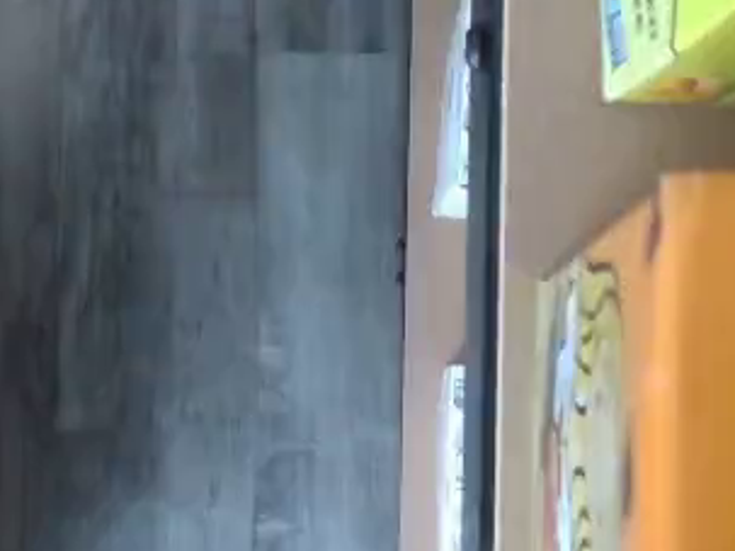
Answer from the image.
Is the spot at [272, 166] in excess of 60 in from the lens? no
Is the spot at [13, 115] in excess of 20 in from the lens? yes
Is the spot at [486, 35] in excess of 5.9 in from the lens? yes
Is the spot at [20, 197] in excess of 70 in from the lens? no
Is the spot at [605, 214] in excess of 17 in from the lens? no
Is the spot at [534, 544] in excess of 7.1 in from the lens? yes
